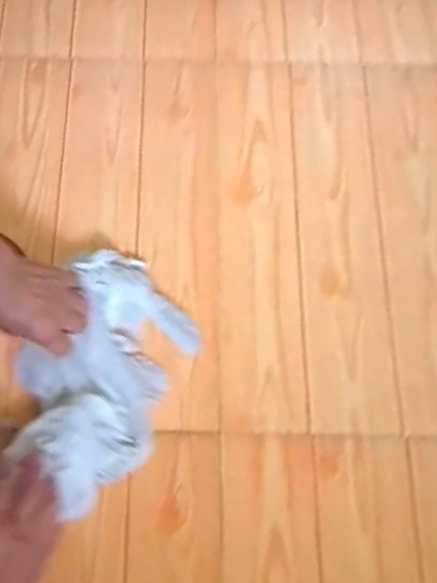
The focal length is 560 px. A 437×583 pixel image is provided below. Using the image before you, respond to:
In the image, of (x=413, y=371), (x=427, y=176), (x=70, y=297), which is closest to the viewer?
(x=70, y=297)

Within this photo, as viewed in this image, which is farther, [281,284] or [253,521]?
[281,284]

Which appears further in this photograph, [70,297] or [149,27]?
[149,27]

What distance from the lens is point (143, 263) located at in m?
0.665

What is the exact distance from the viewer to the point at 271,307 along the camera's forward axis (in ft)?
2.234

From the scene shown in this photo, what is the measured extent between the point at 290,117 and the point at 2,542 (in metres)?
0.620

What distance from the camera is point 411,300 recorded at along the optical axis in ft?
2.320

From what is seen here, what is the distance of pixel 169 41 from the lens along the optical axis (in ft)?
2.629

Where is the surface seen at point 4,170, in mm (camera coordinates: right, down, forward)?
(-282, -158, 706)

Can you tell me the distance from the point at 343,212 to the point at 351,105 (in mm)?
170

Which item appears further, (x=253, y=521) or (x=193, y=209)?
(x=193, y=209)

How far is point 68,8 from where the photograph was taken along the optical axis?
808 mm

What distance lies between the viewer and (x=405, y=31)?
85.4 cm

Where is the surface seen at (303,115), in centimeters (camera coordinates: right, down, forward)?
(11.4, -24.1, 78.0)

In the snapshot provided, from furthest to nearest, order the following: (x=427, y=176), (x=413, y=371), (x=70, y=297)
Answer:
1. (x=427, y=176)
2. (x=413, y=371)
3. (x=70, y=297)

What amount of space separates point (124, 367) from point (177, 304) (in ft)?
0.327

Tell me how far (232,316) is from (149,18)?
46.8cm

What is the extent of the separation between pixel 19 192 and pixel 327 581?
1.885ft

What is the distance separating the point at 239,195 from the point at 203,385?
0.251 m

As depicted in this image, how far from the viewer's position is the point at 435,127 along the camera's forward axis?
807mm

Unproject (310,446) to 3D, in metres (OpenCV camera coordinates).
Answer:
(0.099, 0.170, 0.627)

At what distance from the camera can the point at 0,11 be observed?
79.7cm

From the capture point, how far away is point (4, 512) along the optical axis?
47.0 centimetres
